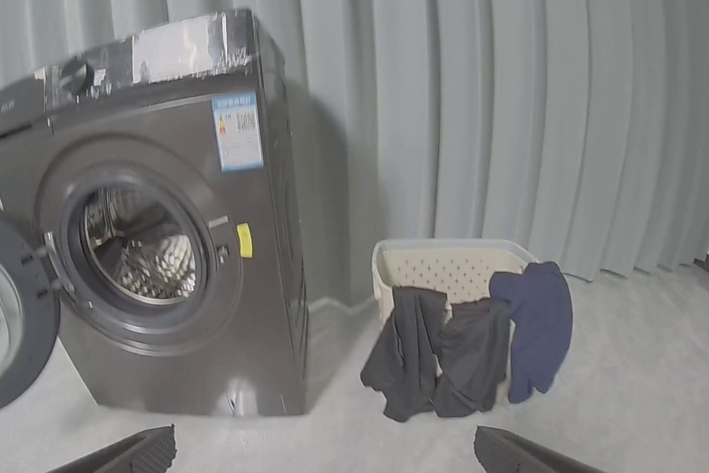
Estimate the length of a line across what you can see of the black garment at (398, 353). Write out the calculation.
Actual span: about 13.0 cm
Endpoints: (371, 350), (435, 358)
Span in pixels = sqrt((435 - 371)^2 + (358 - 350)^2) = 64 px
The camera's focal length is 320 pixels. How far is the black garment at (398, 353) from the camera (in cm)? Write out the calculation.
Distance = focal length * actual span / span in pixels = 320 * 13.0 / 64 = 65.0 cm
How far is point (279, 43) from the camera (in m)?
0.790
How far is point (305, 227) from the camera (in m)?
1.019
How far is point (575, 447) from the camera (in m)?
0.566
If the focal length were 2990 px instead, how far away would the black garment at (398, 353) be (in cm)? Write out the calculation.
Distance = focal length * actual span / span in pixels = 2990 * 13.0 / 64 = 607.3 cm
